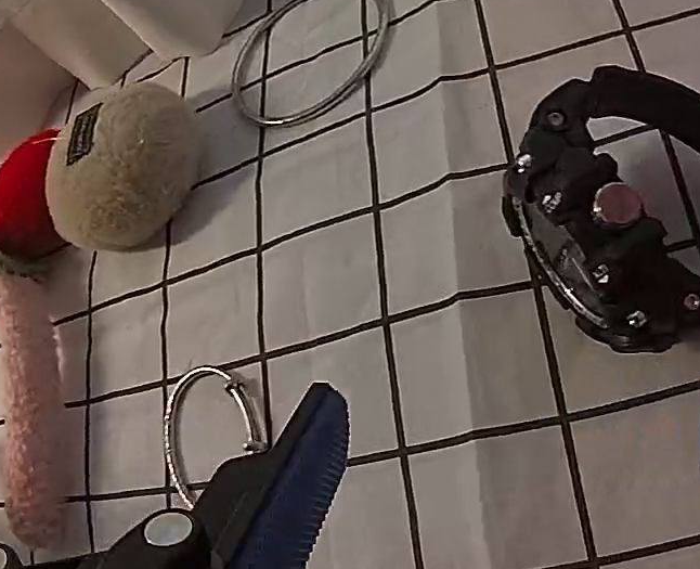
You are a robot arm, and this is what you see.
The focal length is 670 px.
- Which is at less depth: pixel (202, 120) or pixel (435, 169)?
= pixel (435, 169)
- Distance from camera: which is greater, pixel (383, 215) or pixel (593, 270)?
= pixel (383, 215)
- does pixel (106, 383) sit closer to the lens than pixel (665, 282) does
(Y/N)
= N
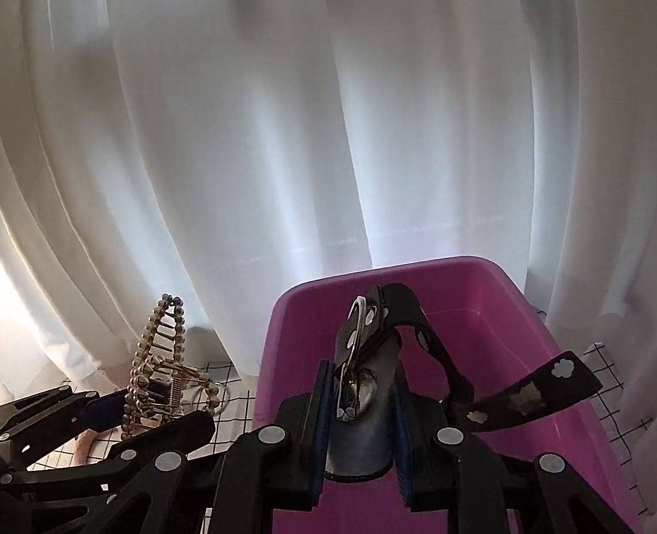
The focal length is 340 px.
- Which is at less depth: pixel (587, 66) or pixel (566, 452)?
= pixel (566, 452)
- Distance from camera: which is greater, pixel (253, 66) or pixel (357, 372)?
= pixel (253, 66)
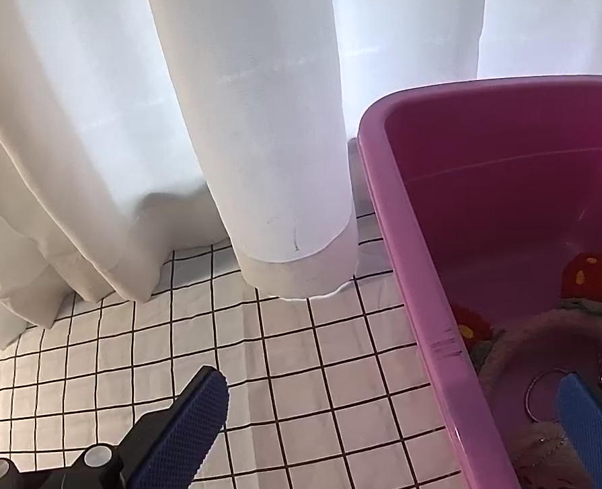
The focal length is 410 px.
- Which is at less depth: pixel (550, 400) or pixel (185, 363)?
= pixel (550, 400)
- Distance from camera: which is greater, pixel (156, 367) or pixel (499, 197)?
= pixel (156, 367)
